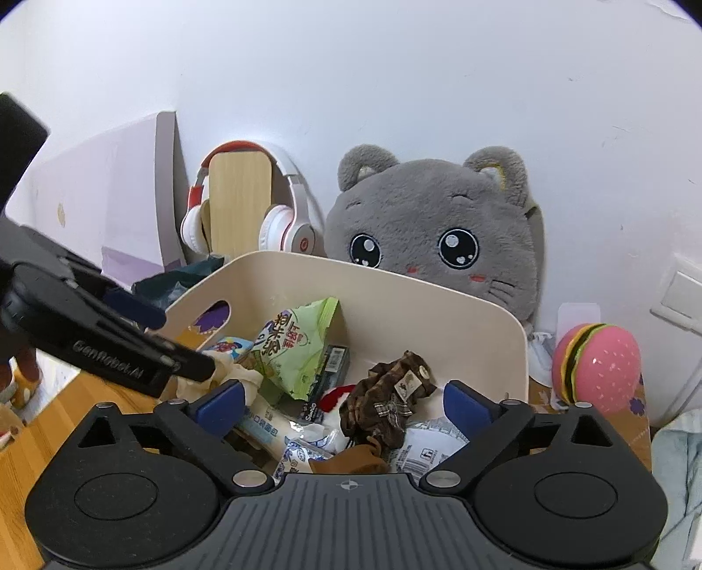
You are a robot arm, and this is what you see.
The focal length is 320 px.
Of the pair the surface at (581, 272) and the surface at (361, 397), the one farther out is the surface at (581, 272).
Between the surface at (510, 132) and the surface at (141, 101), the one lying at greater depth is the surface at (141, 101).
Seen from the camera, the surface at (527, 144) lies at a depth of 26 cm.
